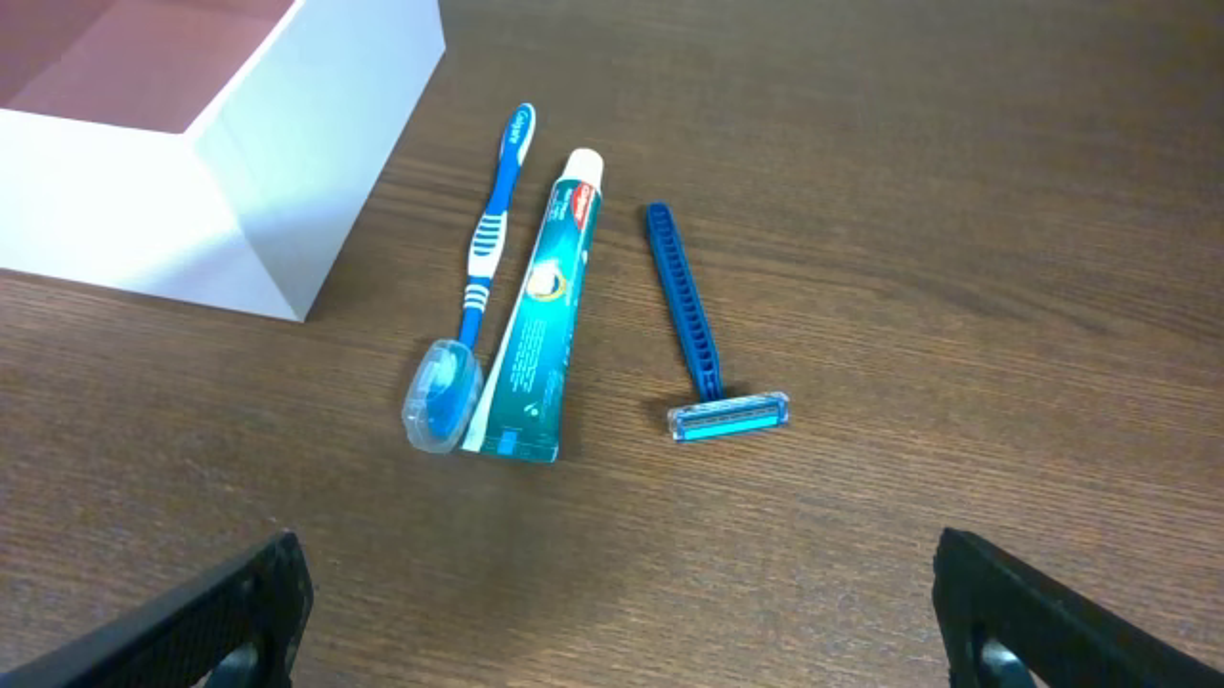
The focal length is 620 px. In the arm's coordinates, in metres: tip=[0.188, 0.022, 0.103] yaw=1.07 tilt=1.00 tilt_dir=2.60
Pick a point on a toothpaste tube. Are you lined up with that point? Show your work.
Toothpaste tube: pixel (517, 421)
Where the gripper would land if lowered straight down: (584, 654)
Error right in the picture ~ -0.025 m
Error up in the picture ~ 0.073 m
Picture right, in the arm's axes = (cos(yaw), sin(yaw)) = (cos(1.07), sin(1.07)) = (0.480, 0.877)
Picture up, in the arm's axes = (-sin(yaw), cos(yaw)) = (-0.877, 0.480)
Move = error right * picture right + error up * picture up = -0.025 * (0.480, 0.877) + 0.073 * (-0.877, 0.480) = (-0.076, 0.013) m
Goal = tip + move = (0.188, 0.022) + (-0.076, 0.013) = (0.112, 0.035) m
Distance to move = sqrt((-0.076)**2 + 0.013**2) = 0.077 m
Lined up (within 0.02 m)? 0.077 >= 0.02, so no
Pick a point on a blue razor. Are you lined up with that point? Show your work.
Blue razor: pixel (720, 417)
Where the gripper would land if lowered straight down: (584, 654)
Error right in the picture ~ 0.046 m
Error up in the picture ~ 0.074 m
Picture right, in the arm's axes = (cos(yaw), sin(yaw)) = (cos(1.07), sin(1.07)) = (0.480, 0.877)
Picture up, in the arm's axes = (-sin(yaw), cos(yaw)) = (-0.877, 0.480)
Move = error right * picture right + error up * picture up = 0.046 * (0.480, 0.877) + 0.074 * (-0.877, 0.480) = (-0.043, 0.076) m
Goal = tip + move = (0.188, 0.022) + (-0.043, 0.076) = (0.145, 0.098) m
Distance to move = sqrt((-0.043)**2 + 0.076**2) = 0.087 m
Lined up (within 0.02 m)? 0.087 >= 0.02, so no
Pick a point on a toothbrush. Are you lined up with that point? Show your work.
Toothbrush: pixel (444, 392)
Where the gripper would land if lowered straight down: (584, 654)
Error right in the picture ~ -0.050 m
Error up in the picture ~ 0.079 m
Picture right, in the arm's axes = (cos(yaw), sin(yaw)) = (cos(1.07), sin(1.07)) = (0.480, 0.877)
Picture up, in the arm's axes = (-sin(yaw), cos(yaw)) = (-0.877, 0.480)
Move = error right * picture right + error up * picture up = -0.050 * (0.480, 0.877) + 0.079 * (-0.877, 0.480) = (-0.093, -0.006) m
Goal = tip + move = (0.188, 0.022) + (-0.093, -0.006) = (0.095, 0.016) m
Distance to move = sqrt((-0.093)**2 + (-0.006)**2) = 0.093 m
Lined up (within 0.02 m)? 0.093 >= 0.02, so no
